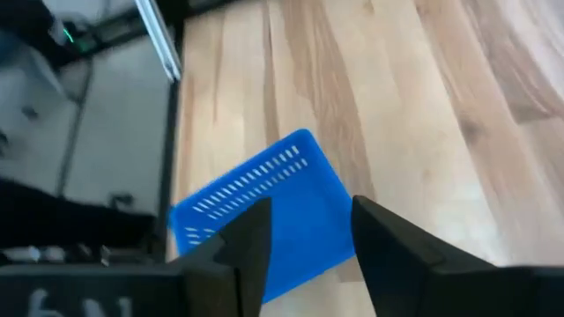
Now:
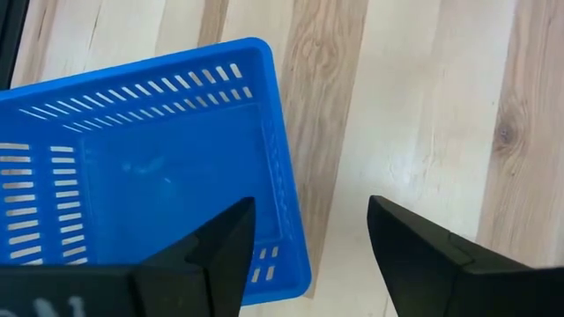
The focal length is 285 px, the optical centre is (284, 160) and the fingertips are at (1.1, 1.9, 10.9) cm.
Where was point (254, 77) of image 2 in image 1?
[306, 150]
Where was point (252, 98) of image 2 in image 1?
[308, 165]
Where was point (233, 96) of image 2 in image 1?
[297, 167]
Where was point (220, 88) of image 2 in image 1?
[289, 163]
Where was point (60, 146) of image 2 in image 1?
[208, 229]
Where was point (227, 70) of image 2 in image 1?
[291, 150]
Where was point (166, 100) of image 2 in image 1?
[260, 181]
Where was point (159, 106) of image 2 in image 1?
[258, 187]
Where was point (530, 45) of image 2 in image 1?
[455, 76]
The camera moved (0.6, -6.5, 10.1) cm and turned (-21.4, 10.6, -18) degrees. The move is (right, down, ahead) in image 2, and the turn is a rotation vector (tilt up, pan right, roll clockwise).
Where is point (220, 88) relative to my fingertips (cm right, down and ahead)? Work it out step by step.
In image 1: (289, 163)
Lens distortion: small
Corrected for the turn = (289, 163) rotated by (21.4, -10.6, 18) degrees = (251, 45)
Disparity in y = 45 - 88 = -43 px
Pixels from centre = 45 - 160 = -115 px
Depth = (focal length * move down - pixels from centre * move ahead) / disparity = (285 * (-6.5) - (-115) * 10.1) / (-43) = (-1852.5 - (-1161.5)) / (-43) = -691 / (-43) = 16.1 cm
Right of the camera = (x - centre x) * depth / focal length = (220 - 284) * 16.1 / 285 = -3.6 cm
Down from the camera = (y - centre y) * depth / focal length = (88 - 160) * 16.1 / 285 = -4.1 cm
Offset = (right, down, depth) - fingertips = (-3.6, -4.1, 16.1) - (1.1, 1.9, 10.9) = (-4.7, -6.0, 5.2) cm
Would closing now pinch that exact spot? no
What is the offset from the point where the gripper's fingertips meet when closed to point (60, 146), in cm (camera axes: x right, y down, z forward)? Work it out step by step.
In image 1: (208, 229)
Lens distortion: small
Corrected for the turn = (208, 229) rotated by (21.4, -10.6, 18) degrees = (147, 86)
Disparity in x = 147 - 60 = 87 px
Pixels from centre = 147 - 284 = -137 px
Depth = (focal length * move right - pixels from centre * move ahead) / disparity = (285 * 0.6 - (-137) * 10.1) / 87 = (171 - (-1383.7)) / 87 = 1554.7 / 87 = 17.9 cm
Right of the camera ≈ -14.3 cm
Down from the camera ≈ -0.9 cm
Offset = (right, down, depth) - fingertips = (-14.3, -0.9, 17.9) - (1.1, 1.9, 10.9) = (-15.4, -2.8, 7.0) cm
Would closing now pinch that exact spot? no
